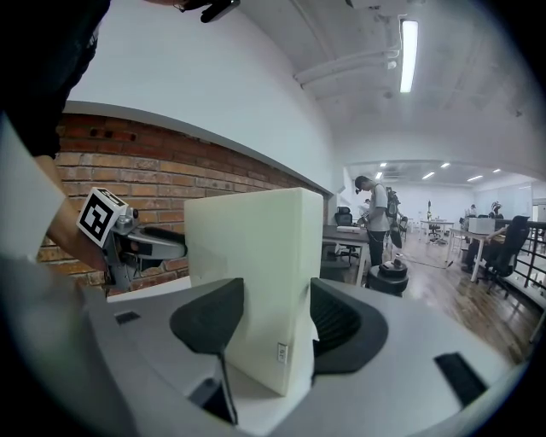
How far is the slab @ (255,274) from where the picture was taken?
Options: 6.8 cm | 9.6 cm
9.6 cm

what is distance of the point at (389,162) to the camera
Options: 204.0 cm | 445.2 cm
204.0 cm

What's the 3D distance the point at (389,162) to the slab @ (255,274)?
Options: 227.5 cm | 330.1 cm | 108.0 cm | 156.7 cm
330.1 cm

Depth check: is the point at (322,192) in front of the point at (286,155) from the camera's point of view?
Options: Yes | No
No

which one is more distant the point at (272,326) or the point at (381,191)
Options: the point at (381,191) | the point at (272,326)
the point at (381,191)

